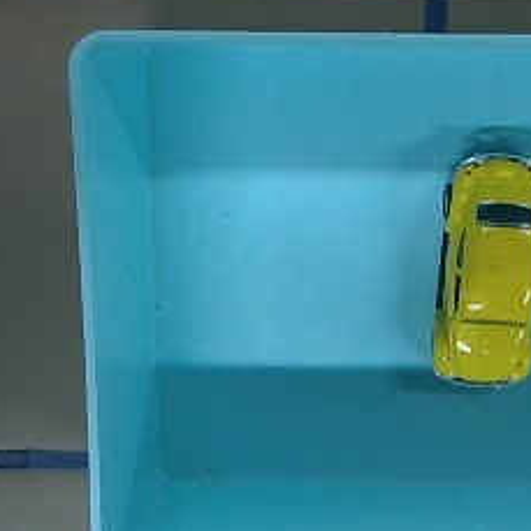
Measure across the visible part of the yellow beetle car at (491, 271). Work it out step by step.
Real size ≈ 11.0 cm
Endpoints: (483, 386), (501, 155)
Apparent size = sqrt((501 - 483)^2 + (386 - 155)^2) = 232 px
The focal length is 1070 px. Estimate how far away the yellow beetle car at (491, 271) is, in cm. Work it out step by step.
Distance = focal length * real size / apparent size = 1070 * 11.0 / 232 = 50.7 cm
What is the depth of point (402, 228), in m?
0.510
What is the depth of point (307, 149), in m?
0.502
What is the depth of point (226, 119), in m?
0.500
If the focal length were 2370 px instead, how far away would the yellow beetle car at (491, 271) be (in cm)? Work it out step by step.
Distance = focal length * real size / apparent size = 2370 * 11.0 / 232 = 112.4 cm
